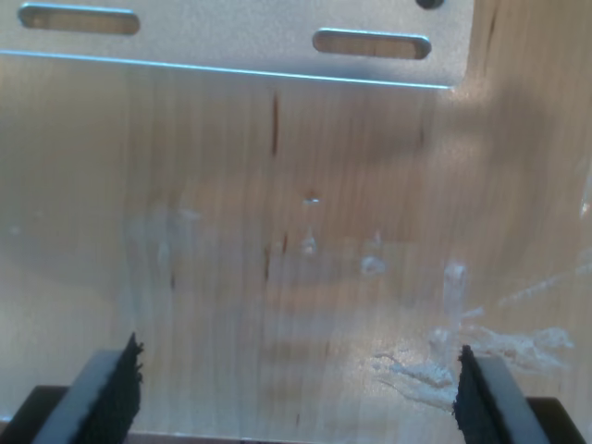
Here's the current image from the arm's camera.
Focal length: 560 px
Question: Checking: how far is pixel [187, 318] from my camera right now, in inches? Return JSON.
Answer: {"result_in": 6.6}

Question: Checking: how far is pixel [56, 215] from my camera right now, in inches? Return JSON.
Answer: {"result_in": 6.3}

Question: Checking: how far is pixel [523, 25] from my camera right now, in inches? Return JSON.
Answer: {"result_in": 6.0}

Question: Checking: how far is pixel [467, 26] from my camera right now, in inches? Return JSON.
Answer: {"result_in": 5.8}

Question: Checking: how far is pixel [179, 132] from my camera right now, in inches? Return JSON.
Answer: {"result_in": 6.1}

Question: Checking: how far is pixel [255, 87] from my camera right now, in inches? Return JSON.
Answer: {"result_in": 6.0}

